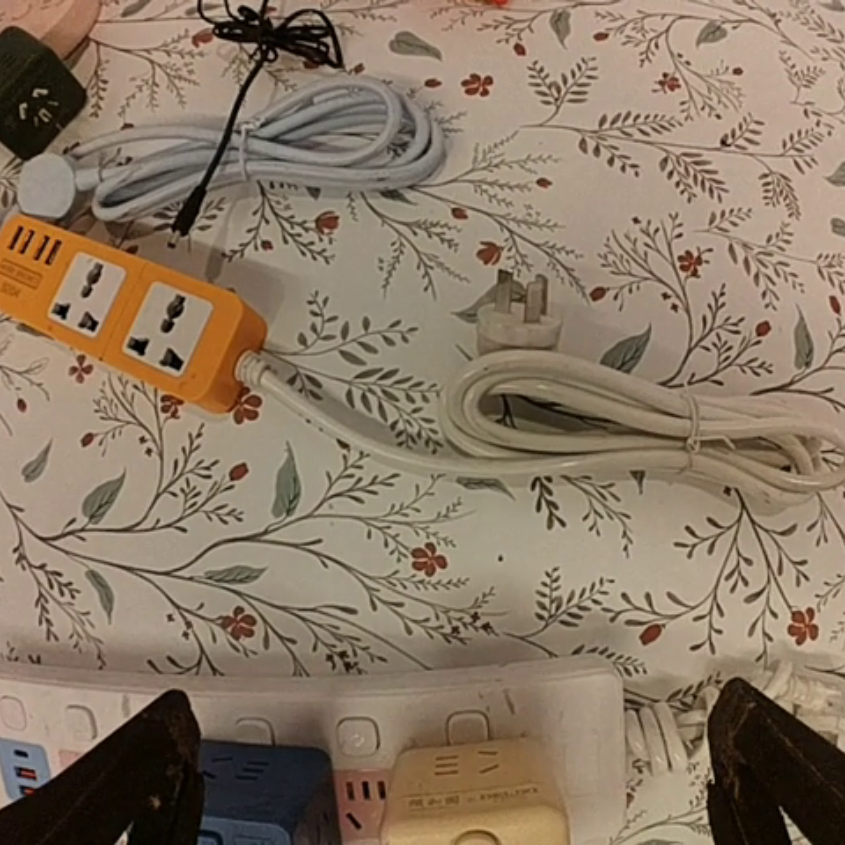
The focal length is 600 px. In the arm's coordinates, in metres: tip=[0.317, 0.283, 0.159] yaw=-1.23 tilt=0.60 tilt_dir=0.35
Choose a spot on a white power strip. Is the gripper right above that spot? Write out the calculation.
White power strip: at (555, 703)
Where the gripper would land: (455, 607)
Error right in the picture ≈ 0.038 m
Error up in the picture ≈ -0.035 m
Picture right, in the arm's axes = (cos(yaw), sin(yaw)) = (cos(-1.23), sin(-1.23)) = (0.334, -0.942)
Picture up, in the arm's axes = (-sin(yaw), cos(yaw)) = (0.942, 0.334)
Move = error right × picture right + error up × picture up = 0.038 × (0.334, -0.942) + (-0.035) × (0.942, 0.334) = (-0.020, -0.047) m
Goal = tip + move = (0.317, 0.283) + (-0.020, -0.047) = (0.297, 0.236) m
Distance to move = √((-0.020)² + (-0.047)²) = 0.051 m
Lined up (within 0.02 m)? 0.051 ≥ 0.02, so no
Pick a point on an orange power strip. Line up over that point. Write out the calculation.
Orange power strip: at (155, 324)
Where the gripper would land: (455, 607)
Error right in the picture ≈ -0.122 m
Error up in the picture ≈ 0.117 m
Picture right, in the arm's axes = (cos(yaw), sin(yaw)) = (cos(-1.23), sin(-1.23)) = (0.334, -0.942)
Picture up, in the arm's axes = (-sin(yaw), cos(yaw)) = (0.942, 0.334)
Move = error right × picture right + error up × picture up = -0.122 × (0.334, -0.942) + 0.117 × (0.942, 0.334) = (0.069, 0.154) m
Goal = tip + move = (0.317, 0.283) + (0.069, 0.154) = (0.386, 0.437) m
Distance to move = √(0.069² + 0.154²) = 0.169 m
Lined up before moving (within 0.02 m)? 0.169 ≥ 0.02, so no
